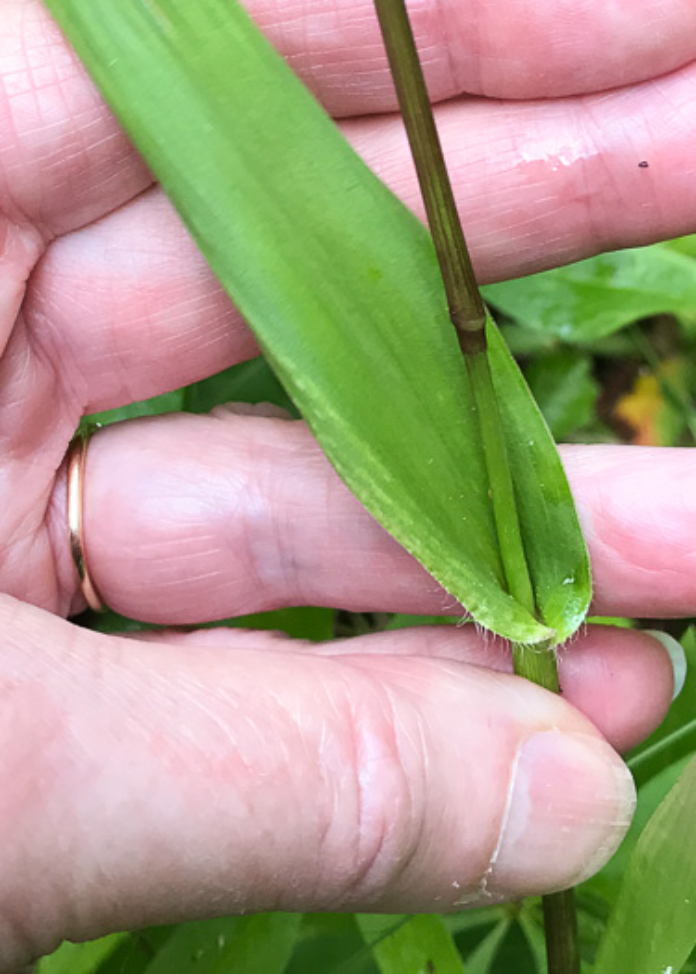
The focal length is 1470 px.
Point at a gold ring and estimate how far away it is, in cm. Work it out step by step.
Position in the image: (80, 514)
Edge pixels: (75, 435), (90, 607)
Apparent span = √((90 - 75)² + (607 - 435)²) = 173 px
Physical span ≈ 2.0 cm
Distance = focal length · physical span / apparent span = 1470 · 2.0 / 173 = 17.0 cm
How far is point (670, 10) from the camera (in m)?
0.153
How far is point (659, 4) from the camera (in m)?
0.153
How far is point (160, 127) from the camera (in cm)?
14.3
